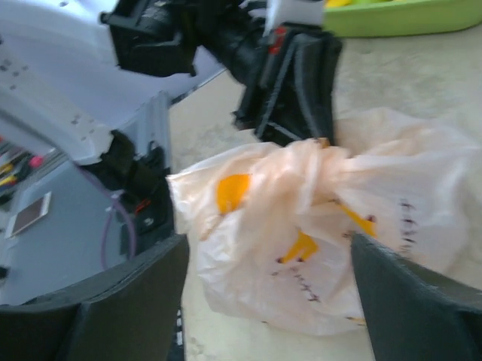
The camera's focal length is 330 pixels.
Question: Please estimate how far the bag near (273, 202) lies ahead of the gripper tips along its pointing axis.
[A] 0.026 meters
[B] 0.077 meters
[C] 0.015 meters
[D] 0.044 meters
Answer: [B] 0.077 meters

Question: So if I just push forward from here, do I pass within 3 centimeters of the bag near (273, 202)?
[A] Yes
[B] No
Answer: [B] No

